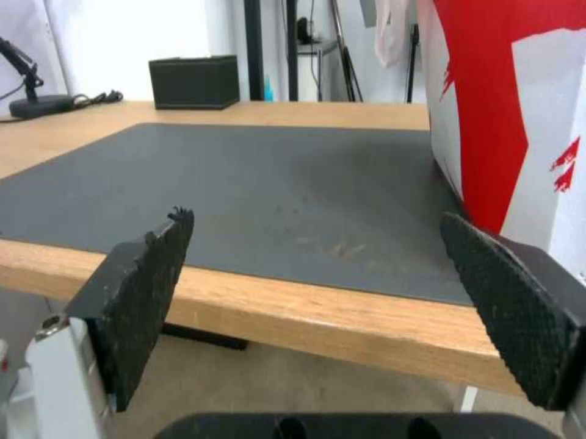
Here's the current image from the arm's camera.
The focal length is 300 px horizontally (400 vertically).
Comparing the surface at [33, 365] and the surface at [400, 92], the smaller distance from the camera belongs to the surface at [33, 365].
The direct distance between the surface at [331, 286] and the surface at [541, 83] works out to 16.9 centimeters.
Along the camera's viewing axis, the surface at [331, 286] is 24.3 centimeters out.
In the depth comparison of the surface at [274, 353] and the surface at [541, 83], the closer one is the surface at [541, 83].
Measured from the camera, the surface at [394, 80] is 284.1 centimeters away.
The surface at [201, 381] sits 117.5 centimeters from the camera.
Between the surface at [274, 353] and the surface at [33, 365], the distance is 123.6 centimeters.
